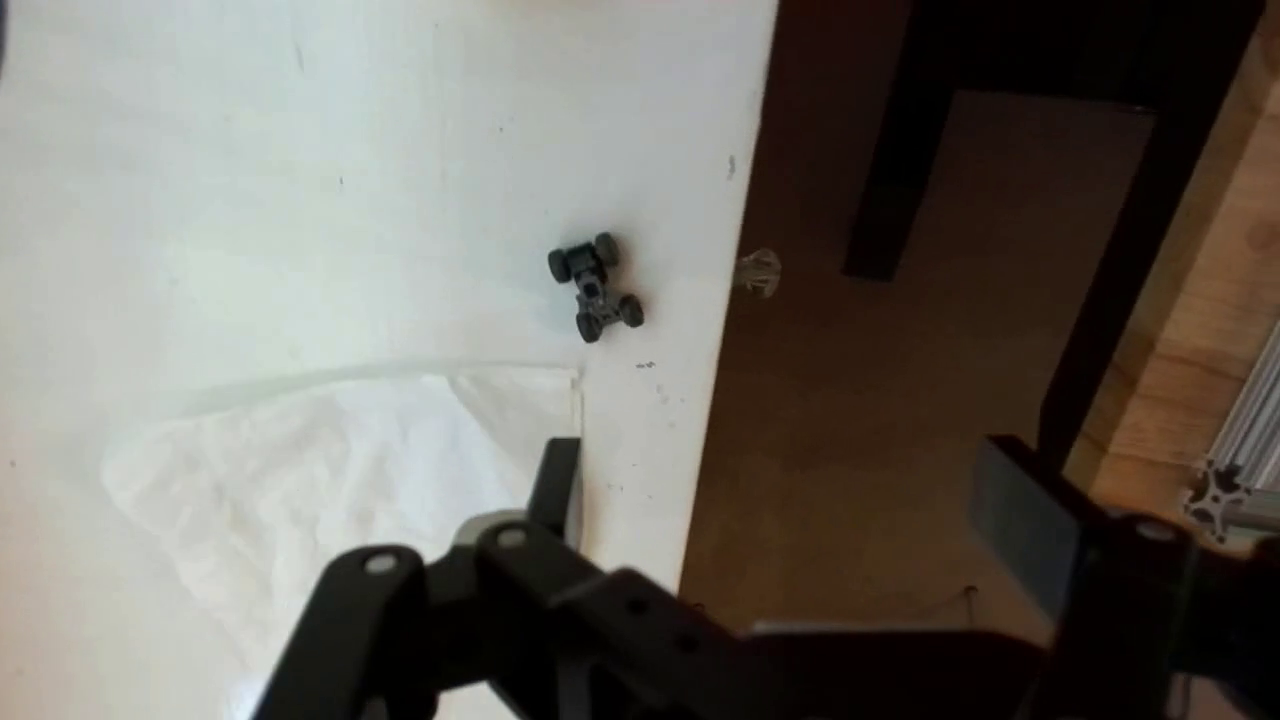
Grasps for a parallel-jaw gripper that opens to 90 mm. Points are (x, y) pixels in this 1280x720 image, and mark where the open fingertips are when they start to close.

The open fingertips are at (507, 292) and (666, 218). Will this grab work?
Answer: Yes

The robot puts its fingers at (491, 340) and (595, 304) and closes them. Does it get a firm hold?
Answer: No

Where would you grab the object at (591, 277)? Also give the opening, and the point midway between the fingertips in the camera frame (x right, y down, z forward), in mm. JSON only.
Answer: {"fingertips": [[542, 323], [671, 278]], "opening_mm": 53, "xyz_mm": [-15, -25, 281]}

